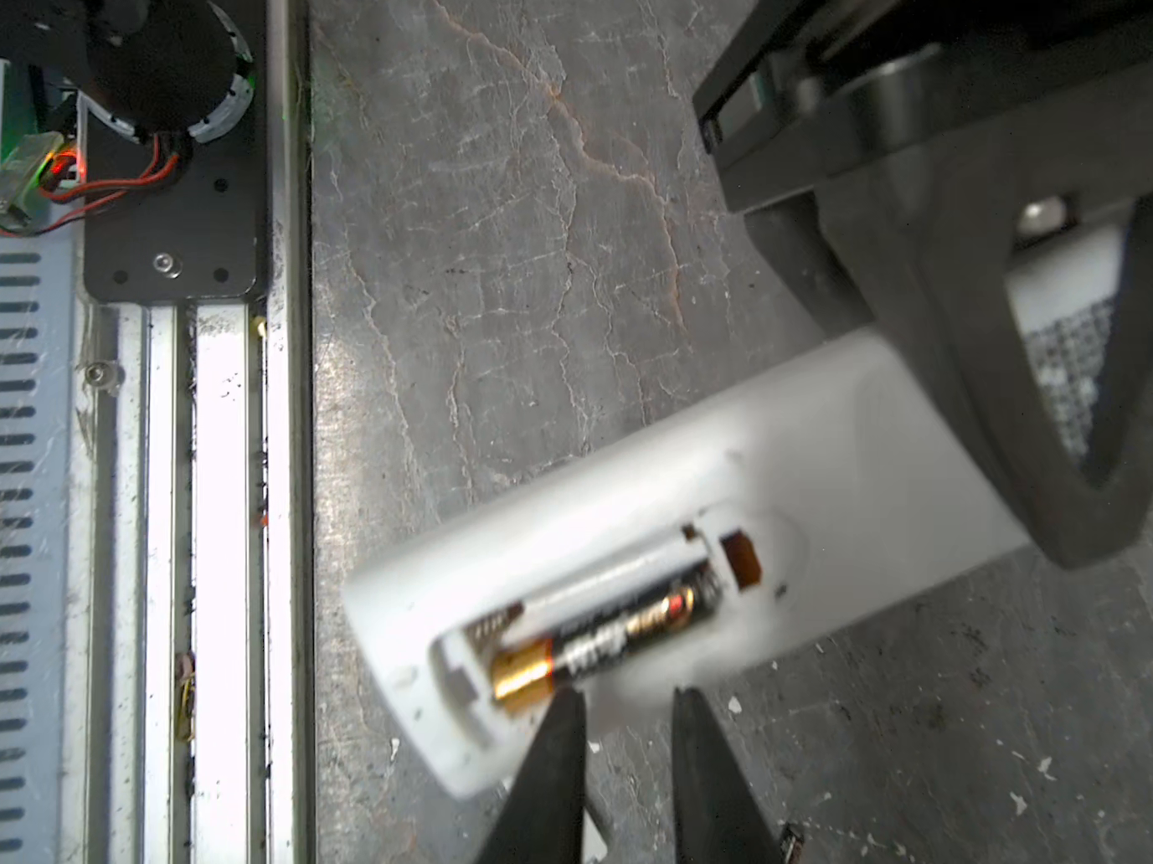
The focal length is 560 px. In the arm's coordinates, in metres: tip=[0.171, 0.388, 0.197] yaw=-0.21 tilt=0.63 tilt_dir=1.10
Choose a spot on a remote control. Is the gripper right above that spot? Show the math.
Remote control: at (767, 462)
Where the gripper would land: (615, 692)
Error right in the image ~ 0.024 m
Error up in the image ~ 0.039 m
Image right, in the arm's axes = (cos(yaw), sin(yaw)) = (cos(-0.21), sin(-0.21)) = (0.978, -0.208)
Image up, in the arm's axes = (-sin(yaw), cos(yaw)) = (0.208, 0.978)
Move = error right * image right + error up * image up = 0.024 * (0.978, -0.208) + 0.039 * (0.208, 0.978) = (0.032, 0.033) m
Target = tip + move = (0.171, 0.388) + (0.032, 0.033) = (0.203, 0.421) m
Distance to move = sqrt(0.032**2 + 0.033**2) = 0.046 m
Lined up (within 0.02 m)? 0.046 >= 0.02, so no
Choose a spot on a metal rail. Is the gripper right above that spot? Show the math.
Metal rail: at (228, 497)
Where the gripper would land: (615, 692)
Error right in the image ~ -0.147 m
Error up in the image ~ 0.029 m
Image right, in the arm's axes = (cos(yaw), sin(yaw)) = (cos(-0.21), sin(-0.21)) = (0.978, -0.208)
Image up, in the arm's axes = (-sin(yaw), cos(yaw)) = (0.208, 0.978)
Move = error right * image right + error up * image up = -0.147 * (0.978, -0.208) + 0.029 * (0.208, 0.978) = (-0.138, 0.059) m
Target = tip + move = (0.171, 0.388) + (-0.138, 0.059) = (0.033, 0.447) m
Distance to move = sqrt((-0.138)**2 + 0.059**2) = 0.150 m
Lined up (within 0.02 m)? 0.150 >= 0.02, so no
